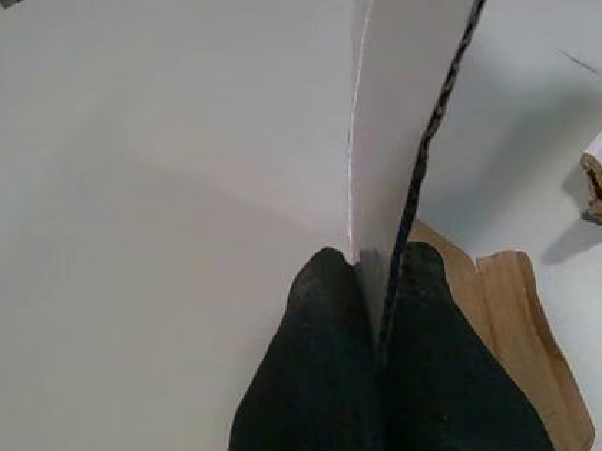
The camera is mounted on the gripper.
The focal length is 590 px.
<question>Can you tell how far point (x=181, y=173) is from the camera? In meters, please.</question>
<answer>0.292 meters</answer>
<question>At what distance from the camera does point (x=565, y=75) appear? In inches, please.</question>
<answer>10.8 inches</answer>
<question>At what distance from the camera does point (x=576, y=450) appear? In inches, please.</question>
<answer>6.2 inches</answer>
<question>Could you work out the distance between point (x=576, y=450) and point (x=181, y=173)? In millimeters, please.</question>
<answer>211 millimeters</answer>
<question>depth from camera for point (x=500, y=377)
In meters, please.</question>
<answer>0.066 meters</answer>
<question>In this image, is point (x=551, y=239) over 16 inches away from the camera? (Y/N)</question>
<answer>N</answer>
